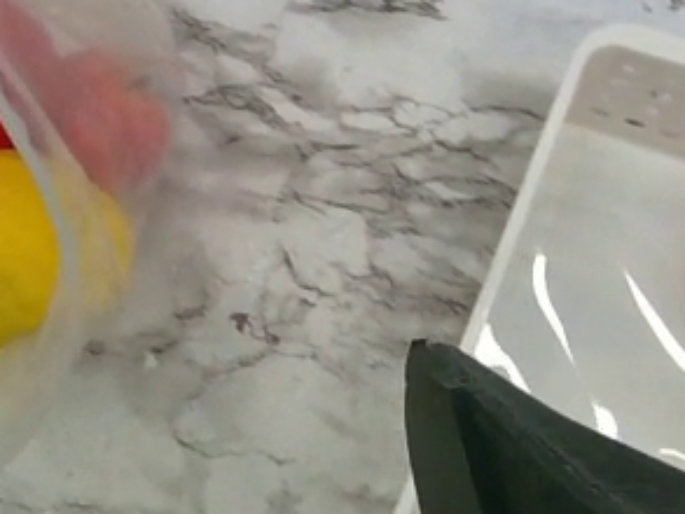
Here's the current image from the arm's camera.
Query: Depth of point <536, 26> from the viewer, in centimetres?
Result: 43.8 cm
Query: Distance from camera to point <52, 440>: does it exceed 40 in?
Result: no
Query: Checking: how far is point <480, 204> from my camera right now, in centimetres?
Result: 42.7 cm
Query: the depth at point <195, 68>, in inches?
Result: 17.3 in
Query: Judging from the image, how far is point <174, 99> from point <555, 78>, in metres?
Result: 0.177 m
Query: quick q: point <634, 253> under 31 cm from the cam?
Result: no
